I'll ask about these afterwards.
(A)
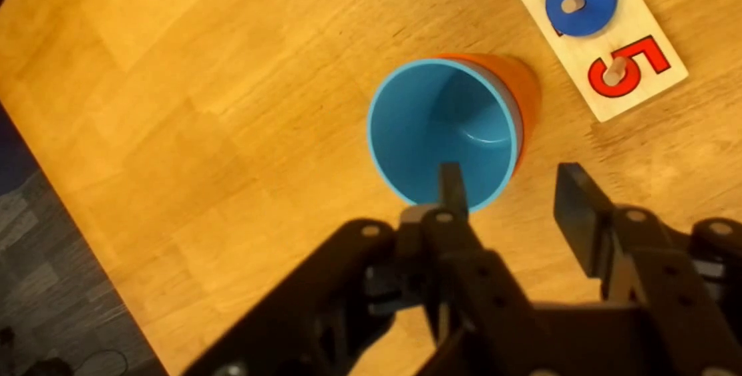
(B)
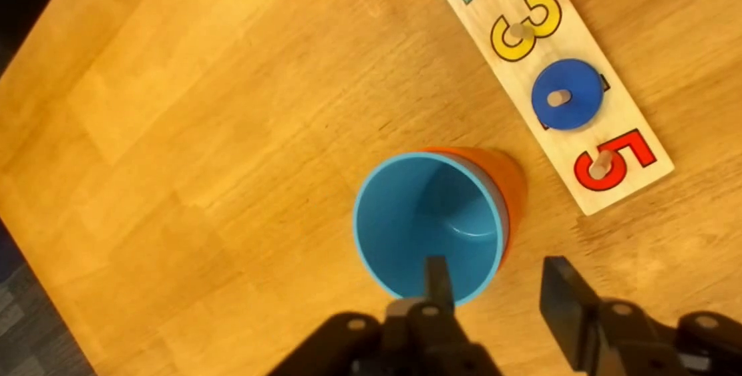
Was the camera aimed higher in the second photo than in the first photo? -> yes
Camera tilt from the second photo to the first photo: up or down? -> down
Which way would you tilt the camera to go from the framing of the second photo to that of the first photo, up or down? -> down
